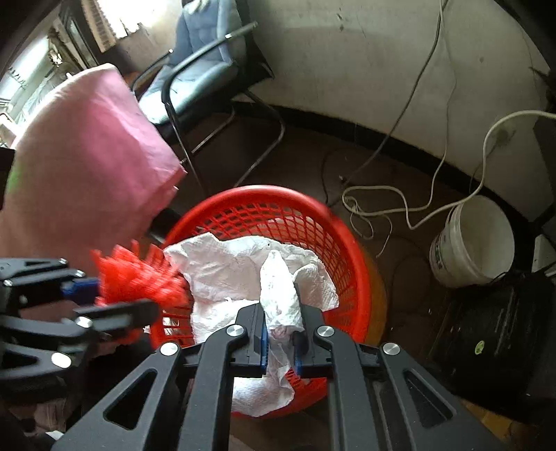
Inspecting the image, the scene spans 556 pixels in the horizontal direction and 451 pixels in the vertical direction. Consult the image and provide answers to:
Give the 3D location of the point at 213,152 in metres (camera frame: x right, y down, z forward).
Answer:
(-0.359, -0.460, 1.075)

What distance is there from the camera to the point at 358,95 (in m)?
0.645

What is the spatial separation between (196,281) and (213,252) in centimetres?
2.4

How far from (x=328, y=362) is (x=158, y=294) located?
95 millimetres

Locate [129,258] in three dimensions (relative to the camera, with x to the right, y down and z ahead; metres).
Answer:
(-0.090, 0.014, 0.105)

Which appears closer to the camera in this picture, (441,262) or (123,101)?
(123,101)

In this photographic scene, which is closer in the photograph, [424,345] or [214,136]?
[424,345]

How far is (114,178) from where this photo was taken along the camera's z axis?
0.179m

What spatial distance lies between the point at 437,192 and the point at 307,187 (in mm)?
572

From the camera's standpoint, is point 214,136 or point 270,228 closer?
point 270,228

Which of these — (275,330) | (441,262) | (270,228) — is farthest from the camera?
(441,262)

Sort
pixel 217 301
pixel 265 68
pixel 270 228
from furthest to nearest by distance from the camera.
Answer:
pixel 265 68 → pixel 270 228 → pixel 217 301

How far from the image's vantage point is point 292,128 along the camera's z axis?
1.012 meters

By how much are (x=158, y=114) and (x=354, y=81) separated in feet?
2.288

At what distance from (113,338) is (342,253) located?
0.532ft

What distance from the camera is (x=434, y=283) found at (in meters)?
0.598

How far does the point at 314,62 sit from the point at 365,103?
0.832 feet

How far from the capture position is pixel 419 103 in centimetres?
50.4

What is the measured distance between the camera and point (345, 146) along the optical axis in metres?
0.895

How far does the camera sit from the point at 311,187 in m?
0.854

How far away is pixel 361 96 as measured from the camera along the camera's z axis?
25.22 inches

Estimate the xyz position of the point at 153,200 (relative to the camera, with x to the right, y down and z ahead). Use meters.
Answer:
(-0.165, -0.047, 0.245)

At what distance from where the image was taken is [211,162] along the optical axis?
1.047 metres
